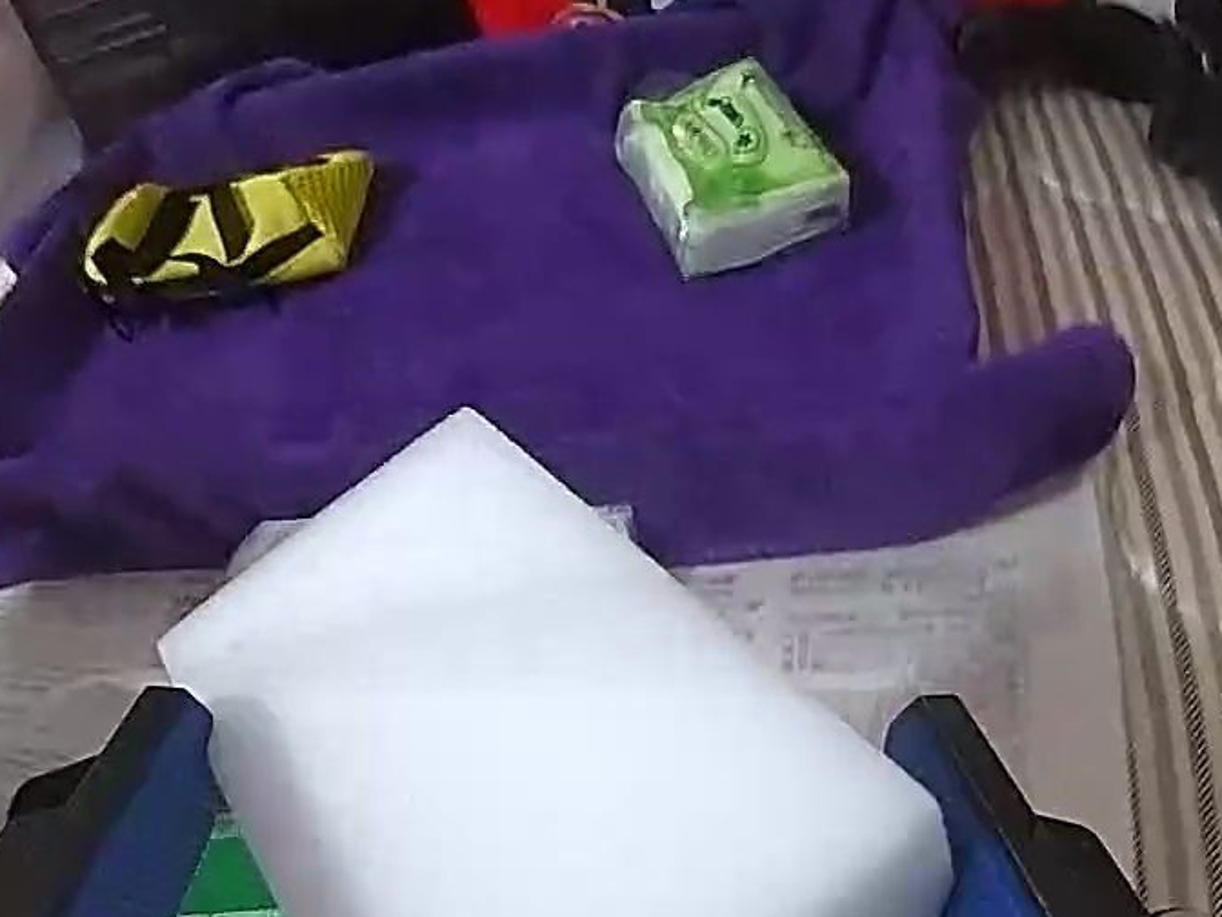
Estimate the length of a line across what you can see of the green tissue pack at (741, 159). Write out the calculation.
Actual size ≈ 5.4 cm
Endpoints: (647, 201), (812, 129)
Size in pixels = √((812 - 647)² + (201 - 129)²) = 180 px
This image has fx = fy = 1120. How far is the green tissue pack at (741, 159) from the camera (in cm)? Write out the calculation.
Distance = focal length × actual size / size in pixels = 1120 × 5.4 / 180 = 33.6 cm
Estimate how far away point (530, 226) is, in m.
0.369
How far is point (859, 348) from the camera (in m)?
0.282
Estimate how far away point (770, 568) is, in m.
0.252
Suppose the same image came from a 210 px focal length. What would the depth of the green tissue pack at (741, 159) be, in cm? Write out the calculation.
Distance = focal length × actual size / size in pixels = 210 × 5.4 / 180 = 6.3 cm
